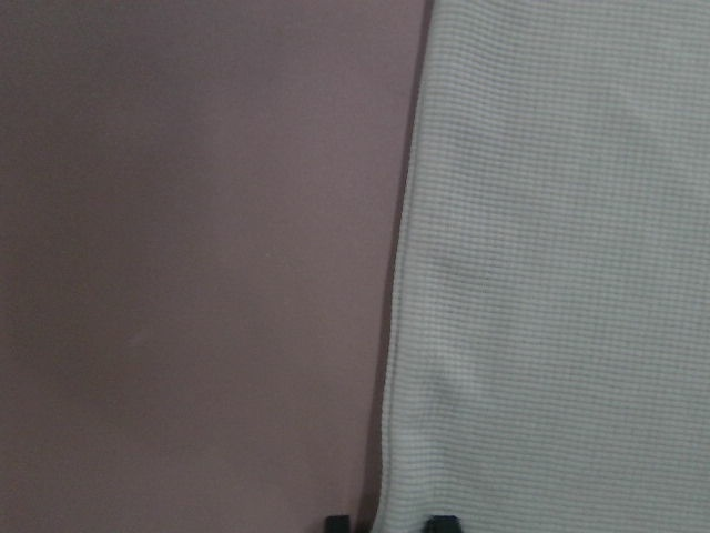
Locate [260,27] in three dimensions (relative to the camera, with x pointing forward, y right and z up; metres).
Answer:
(0.157, -0.029, 0.074)

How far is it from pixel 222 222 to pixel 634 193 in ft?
0.41

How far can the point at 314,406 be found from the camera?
0.16 meters

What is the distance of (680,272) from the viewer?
15.5 centimetres

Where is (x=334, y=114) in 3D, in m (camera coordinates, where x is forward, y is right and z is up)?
(0.157, -0.006, 0.047)

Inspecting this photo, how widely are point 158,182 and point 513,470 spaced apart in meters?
0.14

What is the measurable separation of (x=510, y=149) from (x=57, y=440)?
0.538 feet

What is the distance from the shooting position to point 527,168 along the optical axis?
156mm

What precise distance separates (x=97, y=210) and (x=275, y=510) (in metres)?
0.11

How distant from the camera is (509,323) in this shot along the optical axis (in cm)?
15.6

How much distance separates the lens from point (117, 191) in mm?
157

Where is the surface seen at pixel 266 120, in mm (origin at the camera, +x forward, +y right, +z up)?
(157, -27, 45)

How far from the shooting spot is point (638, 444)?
0.511 feet

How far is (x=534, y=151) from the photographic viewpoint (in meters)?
0.16

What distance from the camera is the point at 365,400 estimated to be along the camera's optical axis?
0.16 m

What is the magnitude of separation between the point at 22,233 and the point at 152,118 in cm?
5.3

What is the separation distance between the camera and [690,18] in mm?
154
